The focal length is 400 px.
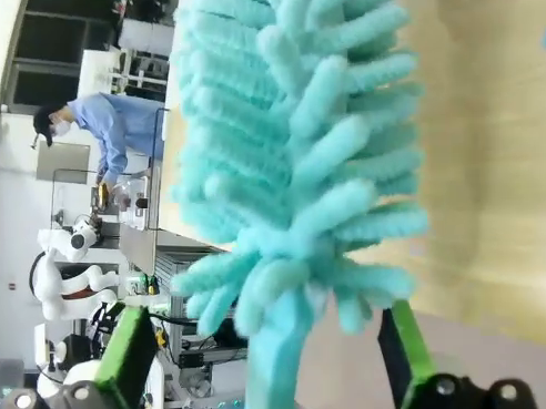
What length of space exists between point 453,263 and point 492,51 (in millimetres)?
104

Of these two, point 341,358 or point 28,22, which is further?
point 28,22

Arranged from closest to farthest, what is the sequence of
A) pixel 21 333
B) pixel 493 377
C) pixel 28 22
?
pixel 493 377, pixel 28 22, pixel 21 333

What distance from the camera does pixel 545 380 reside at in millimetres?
391

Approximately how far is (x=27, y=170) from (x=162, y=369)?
4542 millimetres

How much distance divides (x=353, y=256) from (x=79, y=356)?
24.53 inches

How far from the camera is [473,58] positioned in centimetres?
17.3

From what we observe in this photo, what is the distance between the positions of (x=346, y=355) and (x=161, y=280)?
1.89 meters

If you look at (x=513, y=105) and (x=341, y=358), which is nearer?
(x=513, y=105)

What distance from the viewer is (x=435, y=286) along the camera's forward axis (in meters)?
0.19

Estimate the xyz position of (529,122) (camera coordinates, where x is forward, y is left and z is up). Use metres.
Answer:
(0.147, -0.112, 0.036)

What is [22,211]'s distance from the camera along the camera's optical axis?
5229 millimetres

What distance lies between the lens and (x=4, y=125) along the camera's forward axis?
501.3cm

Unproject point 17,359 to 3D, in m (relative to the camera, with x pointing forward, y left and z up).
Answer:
(5.180, 4.067, -2.496)

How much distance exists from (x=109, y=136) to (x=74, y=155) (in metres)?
4.10

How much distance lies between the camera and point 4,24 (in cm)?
434.7

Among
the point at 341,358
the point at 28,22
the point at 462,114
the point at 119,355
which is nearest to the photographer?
the point at 119,355

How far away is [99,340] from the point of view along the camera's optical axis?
66.3 centimetres

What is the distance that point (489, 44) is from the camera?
164 millimetres

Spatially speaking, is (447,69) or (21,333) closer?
(447,69)

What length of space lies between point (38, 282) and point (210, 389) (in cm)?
126.6

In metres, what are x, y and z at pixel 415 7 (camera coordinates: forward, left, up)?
(0.205, -0.084, 0.114)

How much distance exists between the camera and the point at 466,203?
0.18m
